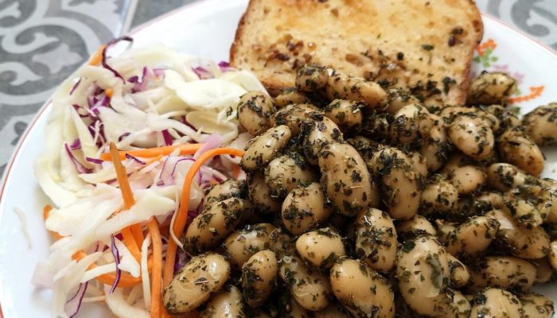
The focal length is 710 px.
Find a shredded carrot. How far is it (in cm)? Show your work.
Position in the image: (184, 207)
Edges: (163, 281), (216, 148)
Span in pixels = sqrt((216 - 163)^2 + (281 - 148)^2) = 143 px
Physical span ≈ 5.0 cm
Distance from the camera = focal length * physical span / span in pixels = 710 * 5.0 / 143 = 24.8 cm
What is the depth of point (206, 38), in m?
0.321
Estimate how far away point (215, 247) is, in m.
0.230
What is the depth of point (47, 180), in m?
0.267
